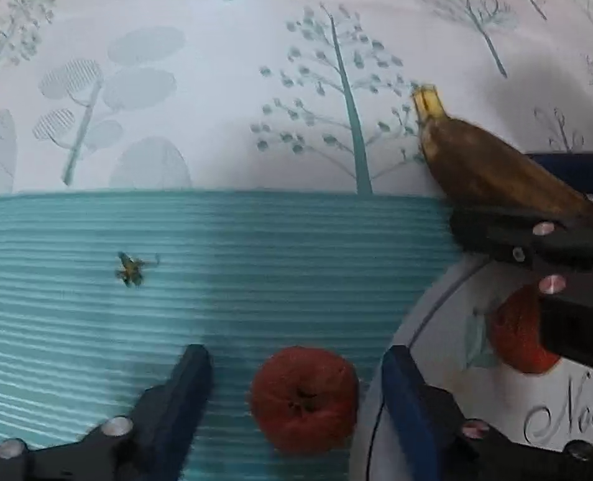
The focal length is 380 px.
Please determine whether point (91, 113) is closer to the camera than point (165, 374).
no
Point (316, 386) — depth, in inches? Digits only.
3.8
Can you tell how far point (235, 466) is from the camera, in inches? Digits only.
4.4
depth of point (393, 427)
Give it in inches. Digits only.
4.7
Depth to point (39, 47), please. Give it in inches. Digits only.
7.0
